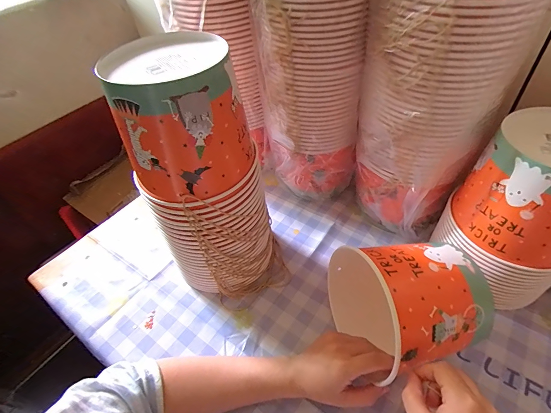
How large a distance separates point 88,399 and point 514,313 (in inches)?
21.57

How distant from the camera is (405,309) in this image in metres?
0.307

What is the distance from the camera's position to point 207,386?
364mm

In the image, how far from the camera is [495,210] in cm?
37.0

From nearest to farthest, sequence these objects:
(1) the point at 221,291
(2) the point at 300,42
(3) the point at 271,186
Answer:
(2) the point at 300,42, (1) the point at 221,291, (3) the point at 271,186

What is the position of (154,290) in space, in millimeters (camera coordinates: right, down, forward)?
(-201, 140, 515)

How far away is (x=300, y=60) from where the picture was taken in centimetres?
42.6

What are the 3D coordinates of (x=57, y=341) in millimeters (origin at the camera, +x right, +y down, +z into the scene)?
(-589, 364, 836)

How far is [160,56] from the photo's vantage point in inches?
13.50

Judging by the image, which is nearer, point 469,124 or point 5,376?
point 469,124

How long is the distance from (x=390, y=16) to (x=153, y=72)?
0.837 feet

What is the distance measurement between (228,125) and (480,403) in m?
0.336

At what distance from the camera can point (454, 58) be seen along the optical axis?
0.321 m

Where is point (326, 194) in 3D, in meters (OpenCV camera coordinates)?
(0.098, -0.023, 0.594)

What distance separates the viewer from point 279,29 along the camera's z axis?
1.315 feet

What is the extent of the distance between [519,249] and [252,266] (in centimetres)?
35.1

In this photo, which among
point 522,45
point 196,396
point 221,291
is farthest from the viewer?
point 221,291

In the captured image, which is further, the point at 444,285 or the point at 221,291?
the point at 221,291

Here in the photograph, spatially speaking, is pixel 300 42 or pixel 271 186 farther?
pixel 271 186

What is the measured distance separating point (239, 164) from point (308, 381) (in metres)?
0.263

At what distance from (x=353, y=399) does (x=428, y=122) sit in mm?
332

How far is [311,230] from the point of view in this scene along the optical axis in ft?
1.902

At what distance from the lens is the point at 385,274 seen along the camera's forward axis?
1.056 ft
